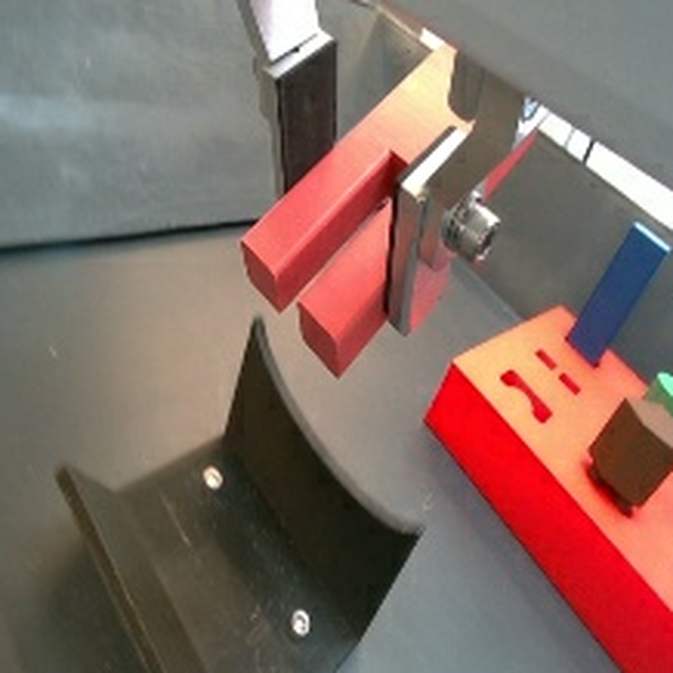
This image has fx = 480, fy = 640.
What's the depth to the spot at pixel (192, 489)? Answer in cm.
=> Around 26.2 centimetres
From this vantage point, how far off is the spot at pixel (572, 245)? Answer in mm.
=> Around 559 millimetres
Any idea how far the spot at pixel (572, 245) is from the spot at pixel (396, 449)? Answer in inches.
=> Around 13.3 inches
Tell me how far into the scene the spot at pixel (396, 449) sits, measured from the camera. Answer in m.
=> Around 0.359 metres
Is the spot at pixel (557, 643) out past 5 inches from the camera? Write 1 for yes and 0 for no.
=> 1
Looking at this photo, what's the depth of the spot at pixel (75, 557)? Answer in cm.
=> Around 22.4 centimetres
